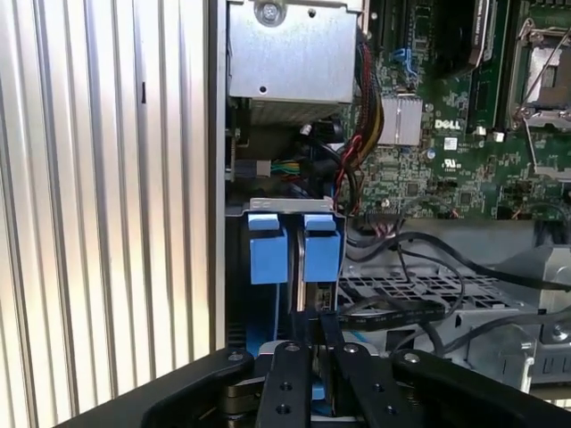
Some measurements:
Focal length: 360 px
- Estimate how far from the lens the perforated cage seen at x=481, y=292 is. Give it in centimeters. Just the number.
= 32.1
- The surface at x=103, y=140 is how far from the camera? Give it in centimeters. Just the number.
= 31.3
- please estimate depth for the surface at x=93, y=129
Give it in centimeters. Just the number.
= 31.0
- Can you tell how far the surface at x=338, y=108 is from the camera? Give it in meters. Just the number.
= 0.192
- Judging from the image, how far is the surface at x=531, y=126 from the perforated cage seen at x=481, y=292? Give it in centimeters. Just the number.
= 16.9
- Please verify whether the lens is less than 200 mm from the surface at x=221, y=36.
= Yes.
